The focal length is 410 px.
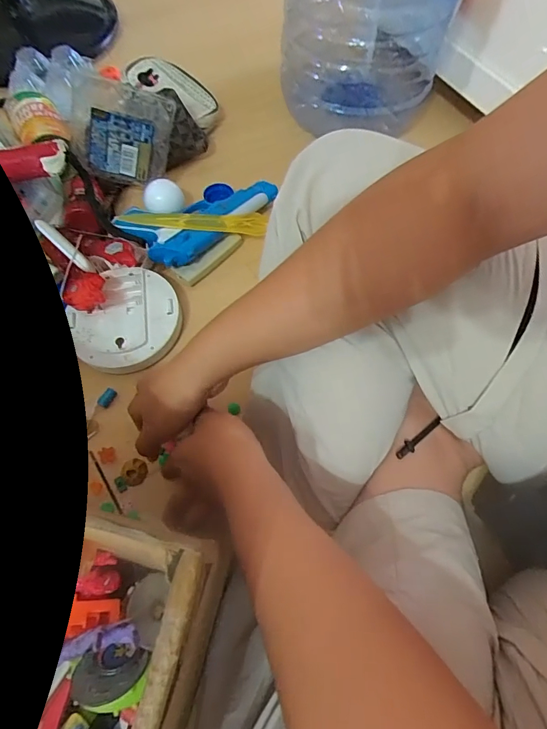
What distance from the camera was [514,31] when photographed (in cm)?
58.5

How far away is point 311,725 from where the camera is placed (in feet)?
0.548

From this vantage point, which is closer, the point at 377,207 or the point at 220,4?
the point at 377,207

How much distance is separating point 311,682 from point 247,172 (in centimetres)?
66.7

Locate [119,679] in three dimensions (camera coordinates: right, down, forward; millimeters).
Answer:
(-80, 164, 212)

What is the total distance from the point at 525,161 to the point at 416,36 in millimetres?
440

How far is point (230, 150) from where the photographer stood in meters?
0.660

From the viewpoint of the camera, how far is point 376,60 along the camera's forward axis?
53.9cm

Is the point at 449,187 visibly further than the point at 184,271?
No

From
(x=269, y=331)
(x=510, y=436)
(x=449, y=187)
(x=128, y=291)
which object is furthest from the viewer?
(x=128, y=291)

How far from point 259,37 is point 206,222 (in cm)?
62.2

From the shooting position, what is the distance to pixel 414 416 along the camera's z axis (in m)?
0.372

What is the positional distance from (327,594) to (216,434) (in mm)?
139

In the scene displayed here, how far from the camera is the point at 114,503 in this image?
1.381 ft

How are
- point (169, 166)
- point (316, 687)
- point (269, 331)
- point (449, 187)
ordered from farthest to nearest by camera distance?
1. point (169, 166)
2. point (269, 331)
3. point (449, 187)
4. point (316, 687)

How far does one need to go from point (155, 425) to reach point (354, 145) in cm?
28.9

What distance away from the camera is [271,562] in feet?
0.713

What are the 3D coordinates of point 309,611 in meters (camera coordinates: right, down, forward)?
(0.017, 0.116, 0.192)

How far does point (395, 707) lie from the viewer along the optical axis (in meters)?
0.163

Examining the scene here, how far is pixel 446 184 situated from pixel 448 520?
0.236 m

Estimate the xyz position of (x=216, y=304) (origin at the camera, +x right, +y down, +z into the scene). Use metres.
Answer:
(-0.076, -0.080, 0.544)

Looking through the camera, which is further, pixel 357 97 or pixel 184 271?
pixel 357 97

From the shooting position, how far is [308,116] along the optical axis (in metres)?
0.691
